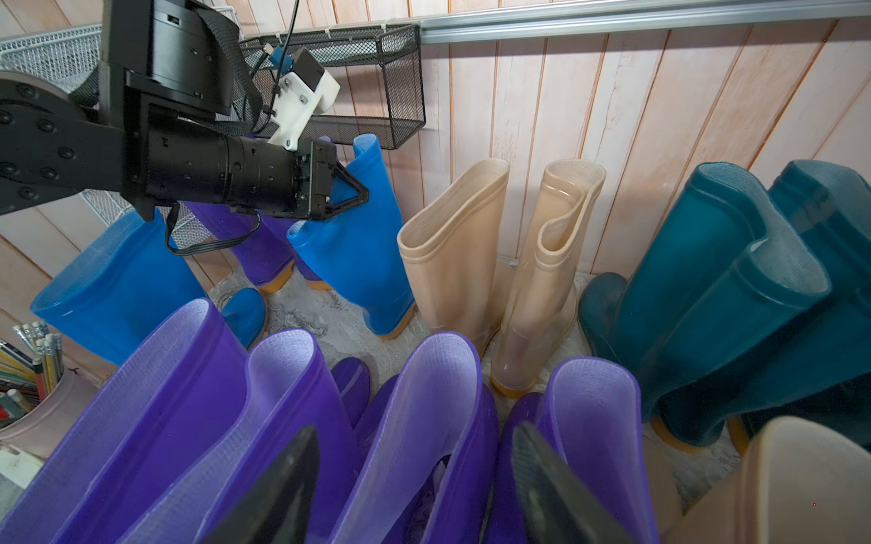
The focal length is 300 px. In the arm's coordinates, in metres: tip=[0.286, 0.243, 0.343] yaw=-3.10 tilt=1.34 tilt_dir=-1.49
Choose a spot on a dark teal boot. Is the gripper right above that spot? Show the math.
Dark teal boot: at (730, 274)
Where the gripper would land: (438, 502)
Gap right in the picture ≈ 0.220 m
Gap up in the picture ≈ 0.131 m
Picture right, in the arm's axes = (cos(yaw), sin(yaw)) = (cos(-3.10), sin(-3.10)) = (-0.999, -0.042)
Picture up, in the arm's axes = (-sin(yaw), cos(yaw)) = (0.042, -0.999)
Move = gap right · picture right + gap up · picture up = 0.220 · (-0.999, -0.042) + 0.131 · (0.042, -0.999) = (-0.214, -0.140) m
New position = tip + move = (0.286, 0.243) + (-0.214, -0.140) = (0.072, 0.103) m
Distance to move = √((-0.214)² + (-0.140)²) = 0.256 m
Lined up (within 0.02 m)? 0.256 ≥ 0.02, so no
